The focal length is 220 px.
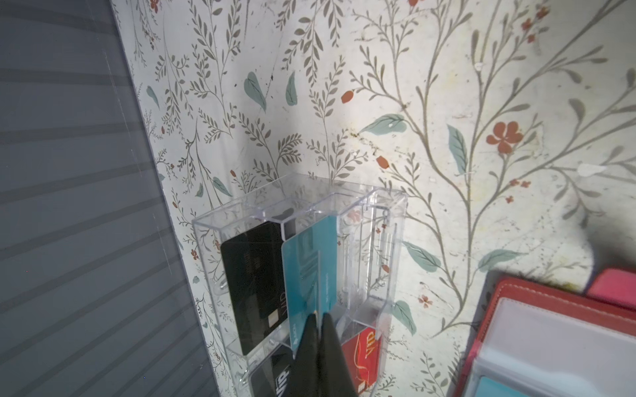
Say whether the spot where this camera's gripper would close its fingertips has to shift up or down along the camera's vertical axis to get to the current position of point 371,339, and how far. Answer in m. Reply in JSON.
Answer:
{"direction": "down", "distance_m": 0.066}

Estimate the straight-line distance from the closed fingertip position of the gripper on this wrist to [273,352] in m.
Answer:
0.105

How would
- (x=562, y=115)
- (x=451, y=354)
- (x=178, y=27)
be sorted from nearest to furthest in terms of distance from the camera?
(x=562, y=115) < (x=451, y=354) < (x=178, y=27)

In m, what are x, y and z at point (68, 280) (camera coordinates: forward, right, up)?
(0.300, -0.337, -0.102)

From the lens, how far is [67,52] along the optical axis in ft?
0.861

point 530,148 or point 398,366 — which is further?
point 398,366

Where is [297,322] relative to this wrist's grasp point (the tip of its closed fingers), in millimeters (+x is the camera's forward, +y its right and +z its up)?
(61, -14, -29)

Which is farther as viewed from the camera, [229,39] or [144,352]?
[144,352]

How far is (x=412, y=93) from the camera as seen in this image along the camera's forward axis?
0.139m

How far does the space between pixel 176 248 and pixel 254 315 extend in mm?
356

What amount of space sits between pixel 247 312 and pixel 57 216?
12.45 inches

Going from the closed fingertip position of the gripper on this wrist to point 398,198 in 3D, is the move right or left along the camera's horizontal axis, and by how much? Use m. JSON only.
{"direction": "right", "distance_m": 0.060}

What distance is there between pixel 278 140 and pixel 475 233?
0.165 m

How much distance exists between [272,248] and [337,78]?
0.119 meters

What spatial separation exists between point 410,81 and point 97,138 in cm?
38.8

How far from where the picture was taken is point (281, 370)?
0.184m

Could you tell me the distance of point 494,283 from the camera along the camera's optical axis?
0.496 ft

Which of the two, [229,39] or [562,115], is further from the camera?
[229,39]

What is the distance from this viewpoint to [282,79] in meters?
0.180

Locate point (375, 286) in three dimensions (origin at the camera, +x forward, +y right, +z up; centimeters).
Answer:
(20.1, 5.1, -7.4)

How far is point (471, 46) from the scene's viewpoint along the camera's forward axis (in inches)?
4.66

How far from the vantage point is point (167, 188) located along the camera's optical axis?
1.078 feet

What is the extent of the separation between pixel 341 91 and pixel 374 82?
24 millimetres

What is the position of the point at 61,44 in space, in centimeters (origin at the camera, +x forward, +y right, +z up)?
(25.8, -29.7, 16.7)

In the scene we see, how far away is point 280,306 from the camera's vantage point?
0.168 meters

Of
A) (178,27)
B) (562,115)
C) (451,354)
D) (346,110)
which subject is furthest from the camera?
(178,27)

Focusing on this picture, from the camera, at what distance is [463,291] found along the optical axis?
16.3cm
